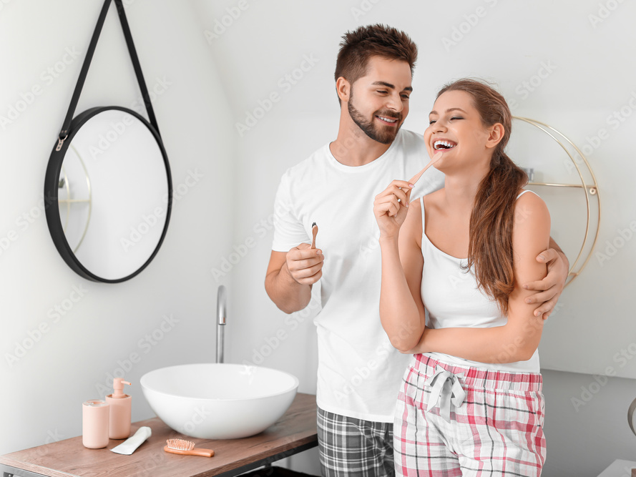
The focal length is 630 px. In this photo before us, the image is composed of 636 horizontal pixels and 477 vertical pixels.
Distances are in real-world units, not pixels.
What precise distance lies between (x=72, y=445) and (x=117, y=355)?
0.35m

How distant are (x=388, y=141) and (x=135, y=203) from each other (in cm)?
79

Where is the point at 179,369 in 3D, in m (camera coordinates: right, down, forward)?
(-0.41, 0.39, 1.86)

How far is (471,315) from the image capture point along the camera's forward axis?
4.25 ft

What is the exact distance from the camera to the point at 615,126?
1707mm

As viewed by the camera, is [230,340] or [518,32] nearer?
[518,32]

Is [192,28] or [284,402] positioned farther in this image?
[192,28]

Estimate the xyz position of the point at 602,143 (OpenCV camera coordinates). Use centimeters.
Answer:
(78, -26, 173)

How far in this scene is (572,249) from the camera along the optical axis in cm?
177

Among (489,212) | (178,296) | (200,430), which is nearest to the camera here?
(489,212)

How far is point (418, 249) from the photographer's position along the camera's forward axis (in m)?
1.38

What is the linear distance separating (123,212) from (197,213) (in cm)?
38

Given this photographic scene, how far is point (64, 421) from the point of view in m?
1.69

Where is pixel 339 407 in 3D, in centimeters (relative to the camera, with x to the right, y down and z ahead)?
(5, 42, 157)

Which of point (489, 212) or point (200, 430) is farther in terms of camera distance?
point (200, 430)

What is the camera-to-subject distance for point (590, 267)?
5.78 ft

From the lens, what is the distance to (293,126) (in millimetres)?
2207

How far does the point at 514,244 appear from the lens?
1.24 meters

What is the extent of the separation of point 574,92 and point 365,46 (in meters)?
0.61

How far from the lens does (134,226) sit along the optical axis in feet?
6.14

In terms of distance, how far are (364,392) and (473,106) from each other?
2.38 feet

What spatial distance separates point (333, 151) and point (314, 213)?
0.58 ft

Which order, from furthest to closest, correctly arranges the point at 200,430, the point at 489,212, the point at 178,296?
the point at 178,296, the point at 200,430, the point at 489,212
